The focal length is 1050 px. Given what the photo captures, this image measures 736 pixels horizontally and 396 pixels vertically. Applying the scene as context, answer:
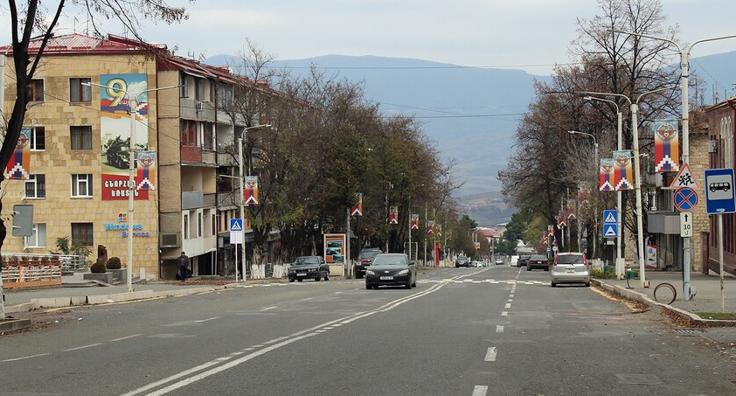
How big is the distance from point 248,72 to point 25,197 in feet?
55.4

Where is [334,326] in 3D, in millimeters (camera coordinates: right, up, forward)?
(-728, -2786, 22876)

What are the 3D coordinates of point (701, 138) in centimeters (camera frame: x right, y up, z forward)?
(2352, 419, 7375)

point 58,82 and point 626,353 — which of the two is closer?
point 626,353

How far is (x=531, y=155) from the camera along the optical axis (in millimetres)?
73798

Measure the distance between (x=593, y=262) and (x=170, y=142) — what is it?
28499 mm

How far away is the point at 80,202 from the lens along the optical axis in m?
65.7

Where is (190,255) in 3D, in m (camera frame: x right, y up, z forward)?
(-11.71, -3.80, 69.69)

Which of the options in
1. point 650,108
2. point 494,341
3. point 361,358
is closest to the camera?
point 361,358

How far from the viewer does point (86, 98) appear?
65609 mm

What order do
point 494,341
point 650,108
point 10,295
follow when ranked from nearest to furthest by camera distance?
point 494,341 < point 10,295 < point 650,108

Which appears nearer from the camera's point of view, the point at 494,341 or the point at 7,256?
the point at 494,341

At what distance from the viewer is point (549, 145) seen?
72521mm

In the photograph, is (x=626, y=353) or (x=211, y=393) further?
(x=626, y=353)

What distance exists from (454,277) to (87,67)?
26747 millimetres

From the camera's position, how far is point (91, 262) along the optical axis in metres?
65.1

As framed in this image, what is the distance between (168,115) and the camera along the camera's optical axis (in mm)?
67750

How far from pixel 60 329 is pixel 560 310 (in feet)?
44.1

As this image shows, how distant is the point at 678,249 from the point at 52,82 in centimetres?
4292

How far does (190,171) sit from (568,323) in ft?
170

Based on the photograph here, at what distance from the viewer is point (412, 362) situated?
619 inches

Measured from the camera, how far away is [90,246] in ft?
216

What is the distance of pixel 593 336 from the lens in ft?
68.1
